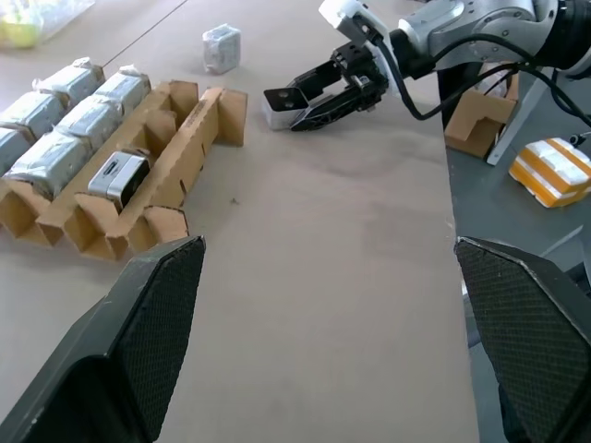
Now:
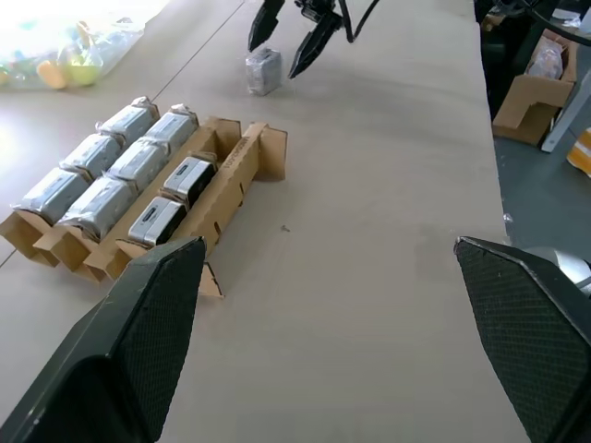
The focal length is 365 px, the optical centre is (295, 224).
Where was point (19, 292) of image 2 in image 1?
out of view
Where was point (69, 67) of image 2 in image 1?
[3, 25]
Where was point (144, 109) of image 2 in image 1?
[88, 70]
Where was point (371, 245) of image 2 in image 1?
[329, 215]
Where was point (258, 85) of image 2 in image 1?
[214, 62]
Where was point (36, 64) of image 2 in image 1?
out of view
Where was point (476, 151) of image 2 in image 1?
[433, 134]
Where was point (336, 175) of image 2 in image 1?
[295, 149]
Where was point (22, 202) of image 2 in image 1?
out of view
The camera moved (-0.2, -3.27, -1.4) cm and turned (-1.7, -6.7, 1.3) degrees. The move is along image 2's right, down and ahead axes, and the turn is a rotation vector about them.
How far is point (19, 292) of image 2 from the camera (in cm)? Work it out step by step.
Same point in image 1: out of view, so can't triangulate
Depth ≈ 25.9 cm
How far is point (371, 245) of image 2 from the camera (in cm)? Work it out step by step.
Same point in image 1: (329, 215)
Lens distortion: small
Corrected for the turn = (329, 215) rotated by (1.7, 6.7, -1.3) degrees = (372, 203)
Shift in y = 203 - 245 = -42 px
Pixels from centre = 203 - 224 = -21 px
Depth = (focal length · move down - pixels from centre · move ahead) / shift = (365 · (-3.27) - (-21) · (-1.4)) / (-42) = (-1193.55 - 29.4) / (-42) = -1222.95 / (-42) = 29.1 cm
